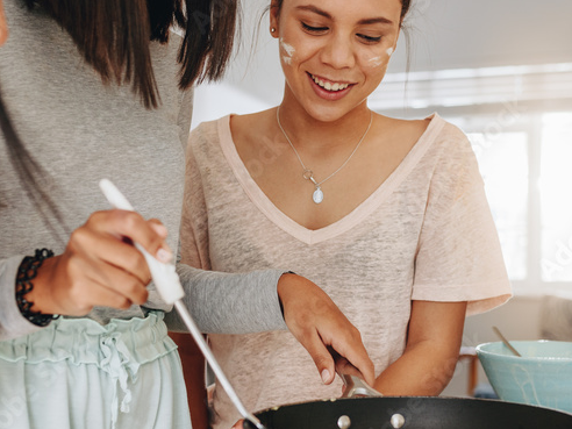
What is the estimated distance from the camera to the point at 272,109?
159cm

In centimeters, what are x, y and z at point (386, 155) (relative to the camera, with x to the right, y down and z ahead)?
(17, -10, 144)

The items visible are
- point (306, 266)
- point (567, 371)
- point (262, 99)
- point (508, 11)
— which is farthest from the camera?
point (262, 99)

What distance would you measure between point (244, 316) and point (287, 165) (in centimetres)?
41

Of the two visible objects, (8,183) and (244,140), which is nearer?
(8,183)

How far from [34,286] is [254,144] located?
2.50 feet

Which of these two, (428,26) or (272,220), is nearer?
(272,220)

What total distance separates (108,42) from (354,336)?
0.43m

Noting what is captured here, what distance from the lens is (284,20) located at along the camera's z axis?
144 cm

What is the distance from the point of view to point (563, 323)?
523 cm

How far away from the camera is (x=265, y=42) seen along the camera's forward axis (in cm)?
540

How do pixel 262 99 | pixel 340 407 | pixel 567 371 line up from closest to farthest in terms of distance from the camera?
pixel 340 407
pixel 567 371
pixel 262 99

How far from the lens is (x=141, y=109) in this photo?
1.06 metres

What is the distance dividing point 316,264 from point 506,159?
15.6 ft

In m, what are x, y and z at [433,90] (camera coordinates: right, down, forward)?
(1.03, -0.87, 6.05)

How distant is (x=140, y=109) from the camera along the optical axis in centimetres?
106

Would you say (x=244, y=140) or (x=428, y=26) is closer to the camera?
(x=244, y=140)

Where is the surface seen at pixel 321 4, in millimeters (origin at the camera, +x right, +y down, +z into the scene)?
(56, -334, 1381)

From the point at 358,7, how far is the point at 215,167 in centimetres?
35

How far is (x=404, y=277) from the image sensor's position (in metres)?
1.38

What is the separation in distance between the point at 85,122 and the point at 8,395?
310 millimetres

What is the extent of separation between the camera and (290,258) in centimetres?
139

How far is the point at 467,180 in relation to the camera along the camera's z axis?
1.43m
